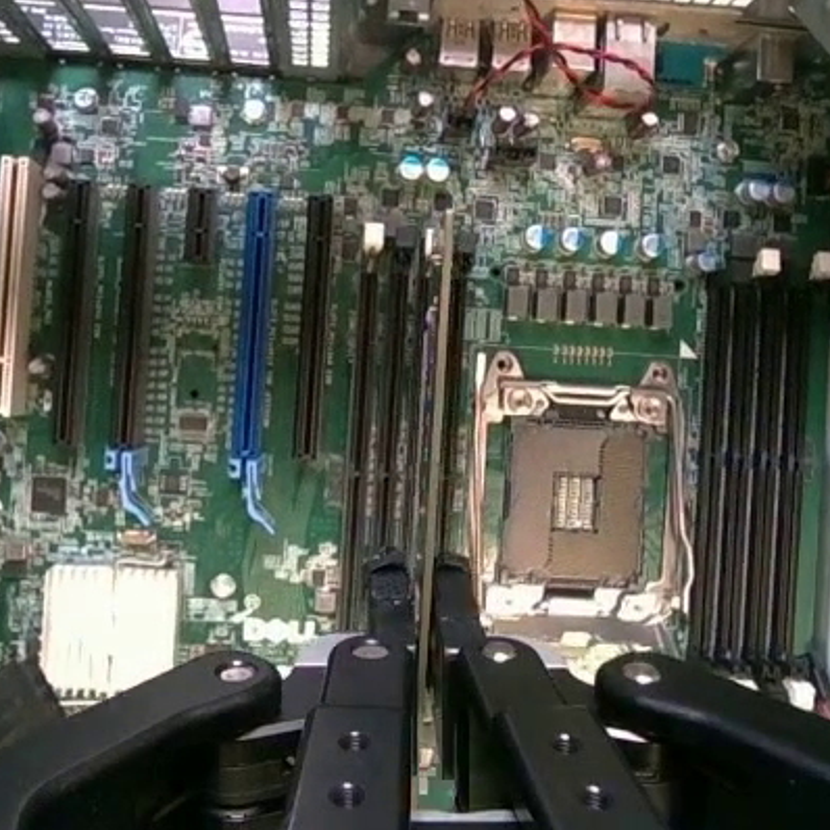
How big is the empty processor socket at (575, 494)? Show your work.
Actual span ≈ 5.5 cm
Opposite edges: (568, 582), (581, 426)
Span in pixels = √((581 − 568)² + (582 − 426)²) = 157 px
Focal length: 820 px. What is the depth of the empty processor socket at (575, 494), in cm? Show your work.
Distance = focal length × actual span ÷ span in pixels = 820 × 5.5 ÷ 157 = 28.7 cm
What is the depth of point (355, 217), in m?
0.288
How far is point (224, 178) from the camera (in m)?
0.285
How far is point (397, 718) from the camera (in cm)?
9.3
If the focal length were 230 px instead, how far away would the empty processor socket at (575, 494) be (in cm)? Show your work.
Distance = focal length × actual span ÷ span in pixels = 230 × 5.5 ÷ 157 = 8.1 cm
